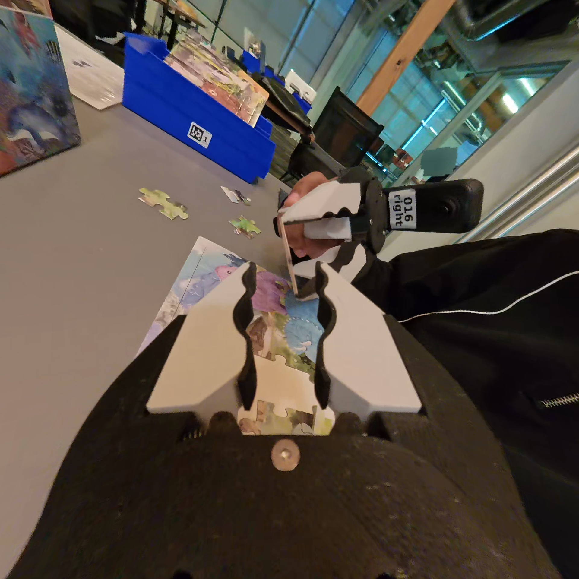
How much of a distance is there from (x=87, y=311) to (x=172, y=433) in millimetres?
182

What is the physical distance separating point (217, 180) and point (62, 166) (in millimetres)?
244

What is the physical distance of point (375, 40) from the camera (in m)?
4.446

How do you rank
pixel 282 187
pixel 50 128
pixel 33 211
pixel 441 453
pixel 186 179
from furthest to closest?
pixel 282 187 > pixel 186 179 > pixel 50 128 > pixel 33 211 > pixel 441 453

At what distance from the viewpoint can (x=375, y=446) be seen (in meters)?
0.052

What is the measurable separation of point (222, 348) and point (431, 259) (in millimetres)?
457

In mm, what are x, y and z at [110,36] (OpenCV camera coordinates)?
(-1205, -1701, 1632)

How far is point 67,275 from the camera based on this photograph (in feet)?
0.638

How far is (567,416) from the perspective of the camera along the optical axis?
209mm

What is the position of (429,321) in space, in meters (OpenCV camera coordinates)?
(0.204, 0.046, 0.354)

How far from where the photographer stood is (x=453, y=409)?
2.47 inches

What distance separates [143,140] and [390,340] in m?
0.502

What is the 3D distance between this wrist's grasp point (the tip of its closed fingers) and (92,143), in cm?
35.9

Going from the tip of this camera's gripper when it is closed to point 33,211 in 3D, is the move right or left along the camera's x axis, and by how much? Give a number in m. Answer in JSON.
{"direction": "left", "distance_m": 0.224}

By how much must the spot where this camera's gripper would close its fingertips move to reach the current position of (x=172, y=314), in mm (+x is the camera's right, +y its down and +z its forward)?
(-109, 38, 73)

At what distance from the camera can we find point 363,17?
4.613m

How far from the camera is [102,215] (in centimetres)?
25.3

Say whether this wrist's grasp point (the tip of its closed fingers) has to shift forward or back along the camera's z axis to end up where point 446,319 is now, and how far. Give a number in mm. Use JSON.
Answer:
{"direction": "forward", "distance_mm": 188}

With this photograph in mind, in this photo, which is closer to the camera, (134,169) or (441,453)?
(441,453)

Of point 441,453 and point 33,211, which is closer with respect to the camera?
point 441,453

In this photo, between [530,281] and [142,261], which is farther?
[530,281]

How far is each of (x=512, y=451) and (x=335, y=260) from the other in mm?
233

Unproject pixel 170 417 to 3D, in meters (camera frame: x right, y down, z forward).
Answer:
(-0.030, 0.032, 0.061)

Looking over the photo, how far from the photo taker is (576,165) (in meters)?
2.230

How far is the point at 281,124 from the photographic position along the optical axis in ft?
5.087

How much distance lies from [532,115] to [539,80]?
89.1cm

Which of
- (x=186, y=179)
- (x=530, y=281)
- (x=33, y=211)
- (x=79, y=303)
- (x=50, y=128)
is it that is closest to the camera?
(x=79, y=303)
